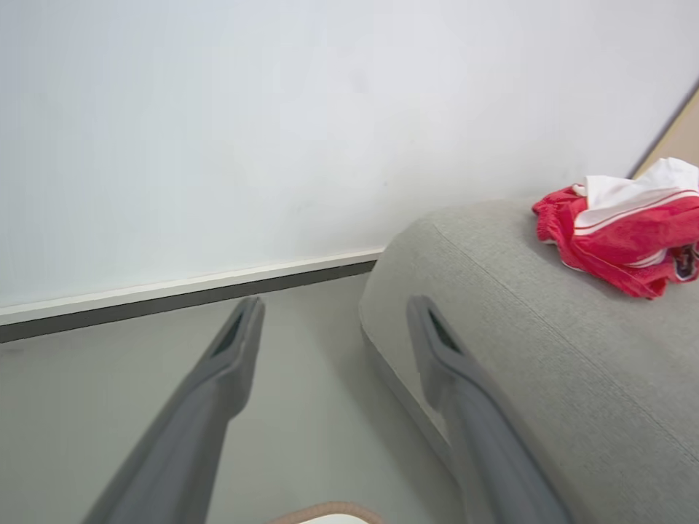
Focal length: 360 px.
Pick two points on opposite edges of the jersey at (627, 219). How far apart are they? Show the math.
Real size ≈ 15.8 cm
Endpoints: (608, 176), (661, 295)
Apparent size = sqrt((661 - 608)^2 + (295 - 176)^2) = 130 px
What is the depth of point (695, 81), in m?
1.12
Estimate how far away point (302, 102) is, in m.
0.55
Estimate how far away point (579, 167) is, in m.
1.12
